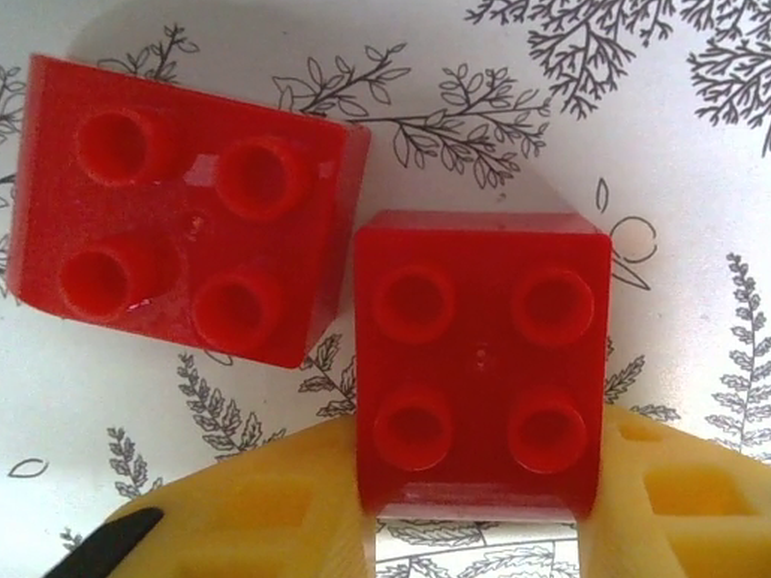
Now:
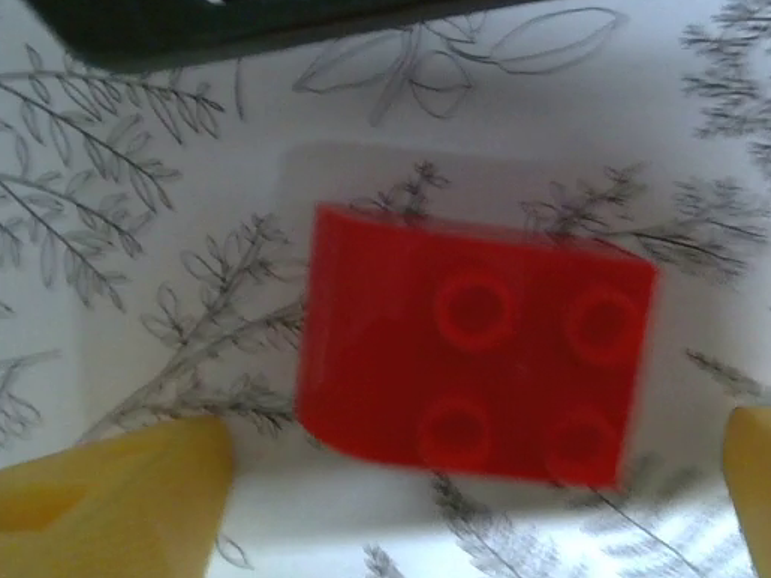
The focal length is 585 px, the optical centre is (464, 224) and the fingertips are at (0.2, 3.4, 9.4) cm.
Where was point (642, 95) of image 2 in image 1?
out of view
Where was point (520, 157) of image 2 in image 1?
[275, 28]
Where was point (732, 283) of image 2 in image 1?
[501, 186]
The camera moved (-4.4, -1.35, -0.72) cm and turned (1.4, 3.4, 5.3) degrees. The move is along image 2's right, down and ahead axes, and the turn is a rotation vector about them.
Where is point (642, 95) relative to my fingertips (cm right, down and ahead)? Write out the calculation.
Same point in image 1: out of view, so can't triangulate
Estimated depth ~ 9.1 cm
Right of the camera = (x - centre x) * depth / focal length = (642 - 464) * 9.1 / 585 = 2.8 cm
Down from the camera = (y - centre y) * depth / focal length = (95 - 224) * 9.1 / 585 = -2.0 cm
Offset = (right, down, depth) - fingertips = (2.8, -2.0, 9.1) - (0.2, 3.4, 9.4) = (2.6, -5.4, -0.3) cm
Is that point where the fingertips would close? no
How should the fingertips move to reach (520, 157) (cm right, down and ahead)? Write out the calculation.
Same point in image 1: (275, 28)
Lens distortion: small
Without the rotation = (275, 28) rotated by (-1.4, -3.4, -5.3) degrees = (220, 60)
Shift in x = 220 - 520 = -300 px
Pixels from centre = 220 - 464 = -244 px
Depth = (focal length * move right - pixels from centre * move ahead) / shift = (585 * (-4.4) - (-244) * (-0.72)) / (-300) = (-2574 - 175.68) / (-300) = -2749.68 / (-300) = 9.2 cm
Right of the camera = (x - centre x) * depth / focal length = (520 - 464) * 9.2 / 585 = 0.9 cm
Down from the camera = (y - centre y) * depth / focal length = (157 - 224) * 9.2 / 585 = -1.1 cm
Offset = (right, down, depth) - fingertips = (0.9, -1.1, 9.2) - (0.2, 3.4, 9.4) = (0.7, -4.5, -0.2) cm
Is that point where the fingertips would close? no
